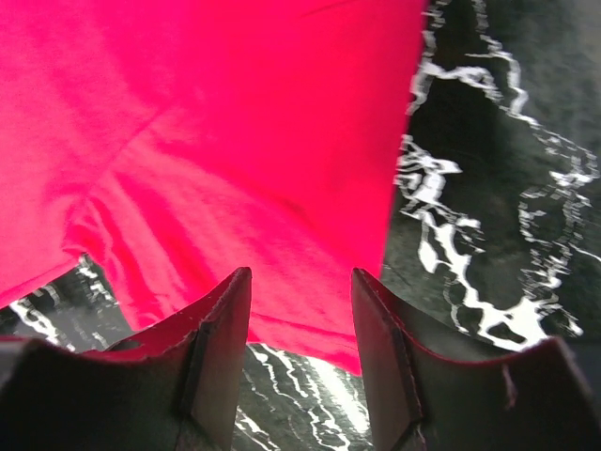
Operator: is pixel (361, 419) closer than 0.4 m to the camera
Robot: Yes
Operator: Length of the straight line joining pixel (361, 419) and pixel (143, 48)?
Robot: 0.237 m
Operator: Is pixel (149, 264) more in the foreground than pixel (399, 177)?
Robot: No
Operator: Of pixel (584, 242) and pixel (17, 56), which sits deeper in the scene?
Robot: Pixel (17, 56)
Operator: Distance from camera to pixel (90, 161) minus distance to pixel (143, 48): what is it?
Robot: 0.037 m
